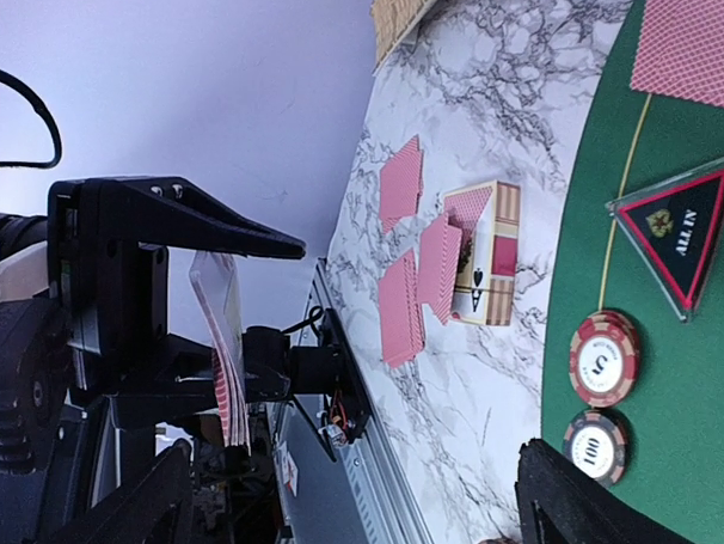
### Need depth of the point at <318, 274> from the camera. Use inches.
~27.0 in.

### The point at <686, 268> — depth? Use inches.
~5.3 in.

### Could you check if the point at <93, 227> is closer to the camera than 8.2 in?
Yes.

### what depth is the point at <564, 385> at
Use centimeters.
~19.7 cm.

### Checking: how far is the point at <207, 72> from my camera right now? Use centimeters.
~48.0 cm.

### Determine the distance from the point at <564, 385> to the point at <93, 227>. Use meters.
~0.231 m.

